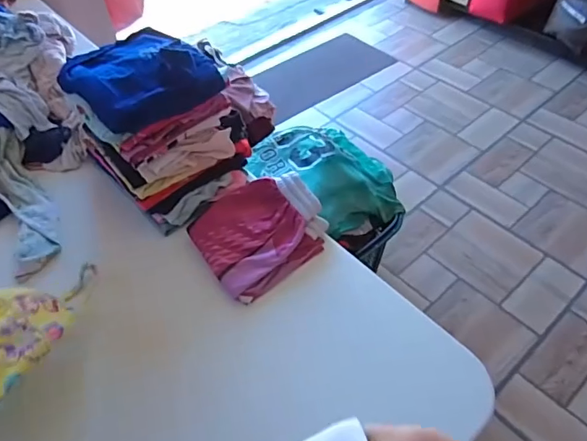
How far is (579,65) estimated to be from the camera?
7.576 ft

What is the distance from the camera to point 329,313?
2.442 ft

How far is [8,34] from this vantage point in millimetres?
951

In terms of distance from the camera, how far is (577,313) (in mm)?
1536

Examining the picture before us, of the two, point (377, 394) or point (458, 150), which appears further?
point (458, 150)

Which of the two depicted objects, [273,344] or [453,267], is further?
[453,267]

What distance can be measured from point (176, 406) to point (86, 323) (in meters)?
0.174

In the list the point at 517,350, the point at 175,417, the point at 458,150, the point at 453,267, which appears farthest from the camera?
the point at 458,150

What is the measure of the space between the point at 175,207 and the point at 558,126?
1923mm

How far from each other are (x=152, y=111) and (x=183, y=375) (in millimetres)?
404

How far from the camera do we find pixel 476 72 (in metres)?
2.330

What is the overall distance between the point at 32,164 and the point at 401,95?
5.758 feet

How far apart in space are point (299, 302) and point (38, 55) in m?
0.750

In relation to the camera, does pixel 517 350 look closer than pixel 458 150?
Yes

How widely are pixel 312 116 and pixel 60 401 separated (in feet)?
5.772

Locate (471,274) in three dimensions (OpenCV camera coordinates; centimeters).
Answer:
(61.9, 18.8, 164.5)

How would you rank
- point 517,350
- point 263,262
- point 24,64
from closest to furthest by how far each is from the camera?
point 263,262
point 24,64
point 517,350

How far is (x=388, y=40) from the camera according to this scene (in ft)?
8.774

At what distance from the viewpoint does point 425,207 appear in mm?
1810

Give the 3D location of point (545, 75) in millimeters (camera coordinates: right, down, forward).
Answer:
(1229, -706, 2318)

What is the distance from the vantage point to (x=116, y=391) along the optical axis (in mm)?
647

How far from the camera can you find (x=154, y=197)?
80.3 cm

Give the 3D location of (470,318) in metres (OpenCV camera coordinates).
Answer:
(0.570, 0.314, 1.525)
